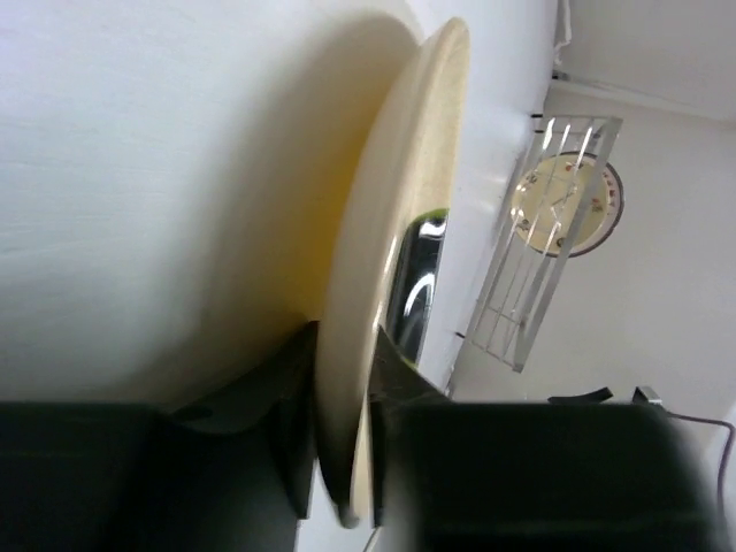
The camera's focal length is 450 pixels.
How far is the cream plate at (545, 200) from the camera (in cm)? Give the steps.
Actual size: about 12.1 cm
Opposite edges: (566, 153), (566, 236)
Size in pixels = 236 - 153 = 83 px
Distance from the camera = focal length * actual size / size in pixels = 450 * 12.1 / 83 = 65.6 cm
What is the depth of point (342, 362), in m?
0.096
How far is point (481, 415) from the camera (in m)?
0.034
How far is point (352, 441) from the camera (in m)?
0.100
